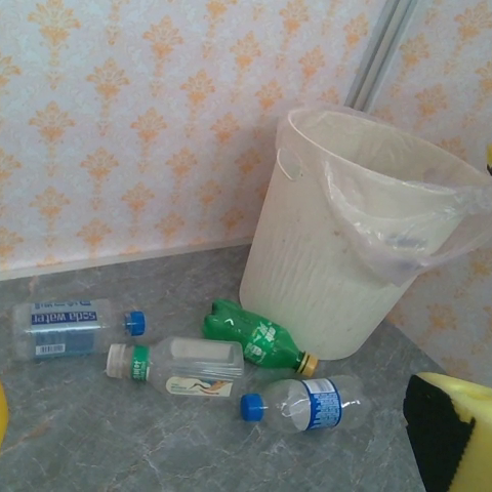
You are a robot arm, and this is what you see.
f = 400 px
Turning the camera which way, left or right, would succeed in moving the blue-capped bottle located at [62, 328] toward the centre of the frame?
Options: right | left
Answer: left
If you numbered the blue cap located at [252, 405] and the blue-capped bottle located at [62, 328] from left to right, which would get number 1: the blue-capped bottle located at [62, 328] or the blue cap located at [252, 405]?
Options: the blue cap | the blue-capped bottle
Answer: the blue-capped bottle
